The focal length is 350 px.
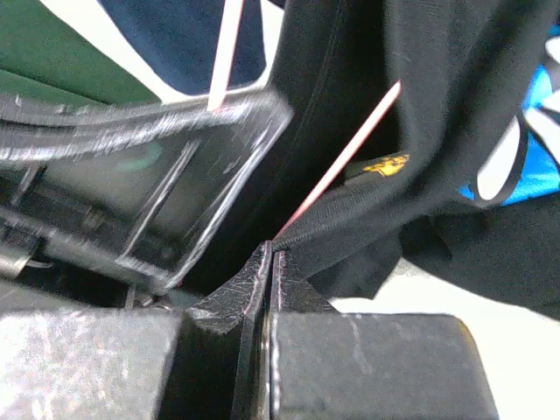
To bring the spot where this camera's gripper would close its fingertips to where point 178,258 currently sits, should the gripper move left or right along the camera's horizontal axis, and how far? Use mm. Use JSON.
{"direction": "left", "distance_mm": 40}

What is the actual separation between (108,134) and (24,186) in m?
0.031

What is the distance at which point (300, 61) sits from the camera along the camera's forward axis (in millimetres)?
135

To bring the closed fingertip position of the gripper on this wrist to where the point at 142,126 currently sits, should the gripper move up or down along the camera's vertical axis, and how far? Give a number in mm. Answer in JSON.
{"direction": "up", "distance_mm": 47}

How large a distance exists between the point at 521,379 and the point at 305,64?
324mm

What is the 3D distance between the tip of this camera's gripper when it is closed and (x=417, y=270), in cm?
24.9

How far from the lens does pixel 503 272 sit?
0.267m

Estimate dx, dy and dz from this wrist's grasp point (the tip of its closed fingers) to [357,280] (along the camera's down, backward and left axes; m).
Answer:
(0.057, -0.212, -0.079)

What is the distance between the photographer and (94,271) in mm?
127

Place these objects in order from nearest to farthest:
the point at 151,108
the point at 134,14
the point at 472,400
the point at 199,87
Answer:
the point at 472,400
the point at 151,108
the point at 134,14
the point at 199,87

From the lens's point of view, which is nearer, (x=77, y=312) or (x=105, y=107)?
(x=77, y=312)

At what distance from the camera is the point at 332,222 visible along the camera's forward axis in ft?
0.453

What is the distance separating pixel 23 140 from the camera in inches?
4.34

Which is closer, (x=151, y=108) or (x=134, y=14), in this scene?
(x=151, y=108)

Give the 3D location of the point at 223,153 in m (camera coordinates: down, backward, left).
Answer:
(-0.021, -0.130, 0.024)

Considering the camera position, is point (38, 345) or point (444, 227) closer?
point (38, 345)

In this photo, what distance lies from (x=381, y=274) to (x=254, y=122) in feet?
0.912

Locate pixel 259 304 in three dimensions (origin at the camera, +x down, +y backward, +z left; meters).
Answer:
(0.023, -0.083, 0.007)

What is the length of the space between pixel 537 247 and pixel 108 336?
0.293m

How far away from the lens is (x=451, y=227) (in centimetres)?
28.8

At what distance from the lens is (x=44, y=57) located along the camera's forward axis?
0.304m

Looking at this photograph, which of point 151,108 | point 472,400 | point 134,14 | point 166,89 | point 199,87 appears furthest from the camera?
point 166,89

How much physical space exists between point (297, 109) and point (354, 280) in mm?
254

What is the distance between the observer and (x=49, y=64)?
30.7cm

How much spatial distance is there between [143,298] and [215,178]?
0.180ft

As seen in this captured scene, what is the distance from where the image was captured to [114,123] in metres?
0.123

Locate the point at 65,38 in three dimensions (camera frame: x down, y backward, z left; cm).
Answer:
(-15.7, -31.6, 20.6)
